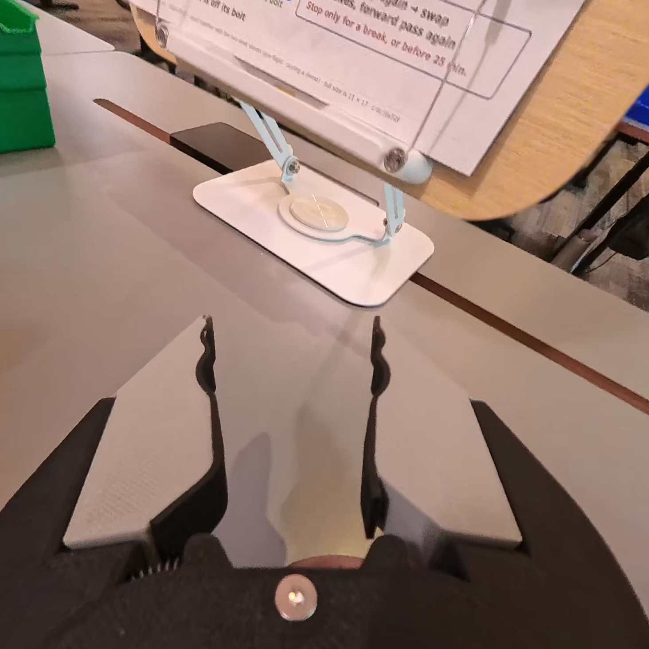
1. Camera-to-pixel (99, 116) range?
The depth of pixel (99, 116) is 0.430 m.
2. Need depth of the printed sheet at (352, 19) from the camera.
In camera coordinates, the printed sheet at (352, 19) has a depth of 0.210 m.
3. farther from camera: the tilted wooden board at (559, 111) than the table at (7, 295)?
No
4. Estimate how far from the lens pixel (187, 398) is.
Pixel (187, 398) is at a depth of 0.087 m.
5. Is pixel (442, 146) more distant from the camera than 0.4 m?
No
